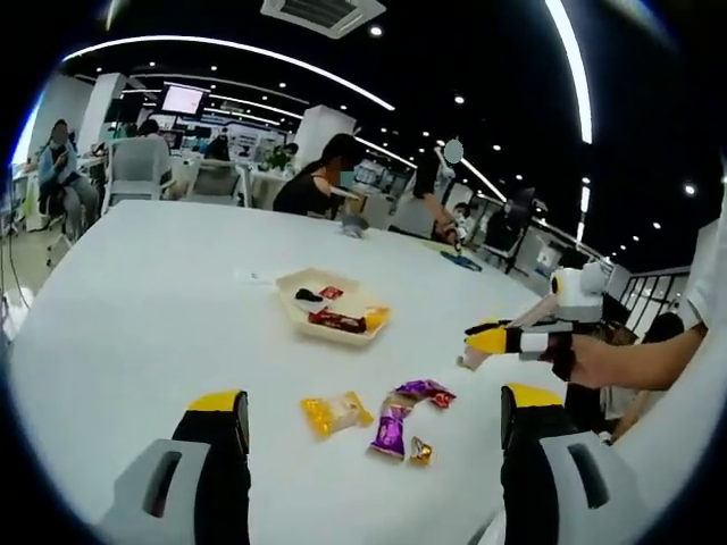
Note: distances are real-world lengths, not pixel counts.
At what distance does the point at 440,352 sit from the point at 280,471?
1.159 ft

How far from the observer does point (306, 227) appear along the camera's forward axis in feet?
2.955

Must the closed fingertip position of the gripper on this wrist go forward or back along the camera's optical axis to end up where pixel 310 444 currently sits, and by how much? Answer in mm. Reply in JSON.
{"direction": "forward", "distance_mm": 70}

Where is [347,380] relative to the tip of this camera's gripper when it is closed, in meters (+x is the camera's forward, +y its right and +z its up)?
(0.172, -0.028, -0.084)

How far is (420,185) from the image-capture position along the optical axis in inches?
57.18

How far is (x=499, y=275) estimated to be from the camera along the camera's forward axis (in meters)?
1.548

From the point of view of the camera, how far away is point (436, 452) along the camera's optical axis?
22.5 cm

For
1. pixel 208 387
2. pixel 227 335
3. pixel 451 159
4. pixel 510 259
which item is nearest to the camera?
pixel 208 387

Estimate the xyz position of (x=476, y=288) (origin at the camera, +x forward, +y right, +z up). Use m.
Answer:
(0.964, 0.457, -0.043)

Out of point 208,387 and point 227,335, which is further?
point 227,335

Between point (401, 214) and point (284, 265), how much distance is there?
1.224m

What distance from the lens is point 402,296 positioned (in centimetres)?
61.3

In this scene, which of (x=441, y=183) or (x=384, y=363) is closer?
(x=384, y=363)

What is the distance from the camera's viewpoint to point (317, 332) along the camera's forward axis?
0.353 m

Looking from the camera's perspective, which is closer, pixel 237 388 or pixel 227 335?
pixel 237 388

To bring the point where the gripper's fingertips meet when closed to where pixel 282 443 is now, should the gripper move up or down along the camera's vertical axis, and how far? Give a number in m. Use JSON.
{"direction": "down", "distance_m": 0.110}

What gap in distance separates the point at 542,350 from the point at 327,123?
5781 millimetres

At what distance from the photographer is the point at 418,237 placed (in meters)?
1.630

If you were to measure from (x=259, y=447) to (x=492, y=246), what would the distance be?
2.278m

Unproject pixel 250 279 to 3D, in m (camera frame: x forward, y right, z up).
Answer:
(0.429, -0.233, -0.002)

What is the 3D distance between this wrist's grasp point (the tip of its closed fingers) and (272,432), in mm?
154

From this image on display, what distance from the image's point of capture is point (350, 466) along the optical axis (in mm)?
185

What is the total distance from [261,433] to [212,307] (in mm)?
219

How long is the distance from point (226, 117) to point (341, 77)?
3423 millimetres

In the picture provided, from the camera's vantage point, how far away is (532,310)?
0.251 metres

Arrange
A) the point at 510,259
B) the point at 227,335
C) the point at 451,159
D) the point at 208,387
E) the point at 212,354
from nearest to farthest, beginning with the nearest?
the point at 208,387
the point at 212,354
the point at 227,335
the point at 451,159
the point at 510,259

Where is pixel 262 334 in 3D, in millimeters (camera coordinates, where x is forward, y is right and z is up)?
(314, -153, -79)
